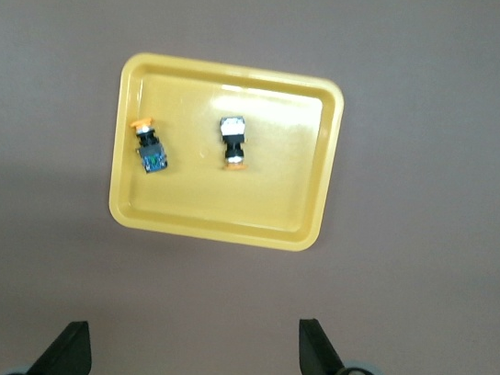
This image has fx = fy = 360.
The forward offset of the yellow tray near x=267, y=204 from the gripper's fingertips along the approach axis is 41 centimeters.
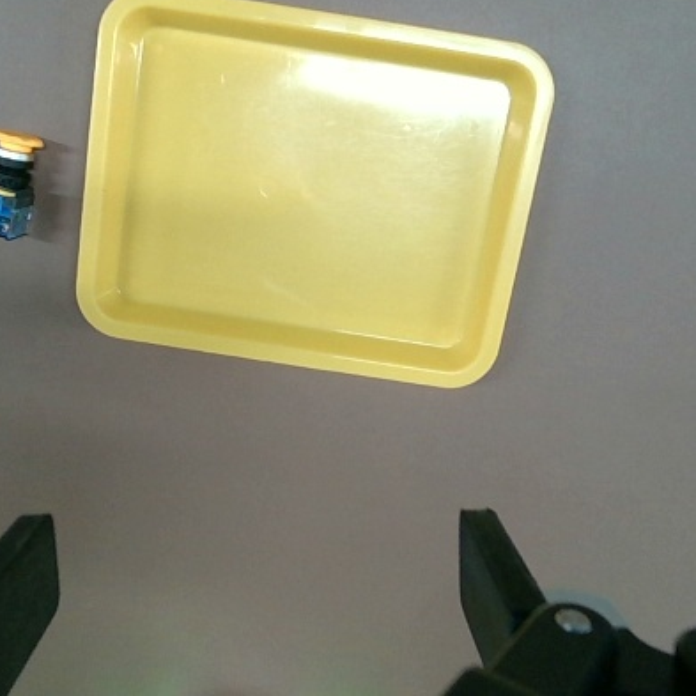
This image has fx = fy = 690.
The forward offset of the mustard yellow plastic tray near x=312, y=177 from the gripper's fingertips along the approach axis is 38 centimeters.
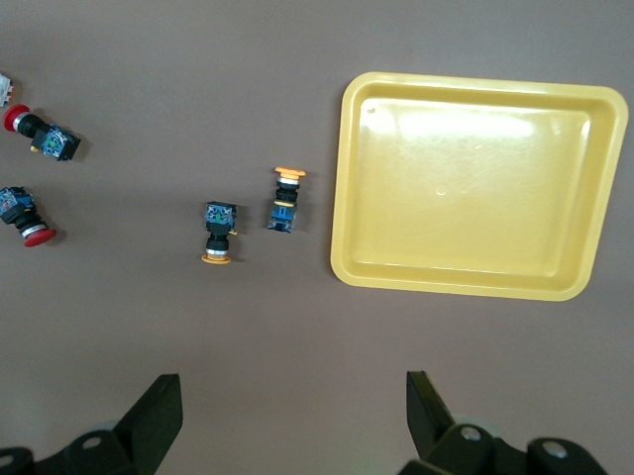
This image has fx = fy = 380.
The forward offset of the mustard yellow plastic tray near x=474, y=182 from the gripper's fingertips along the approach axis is 34 centimeters.
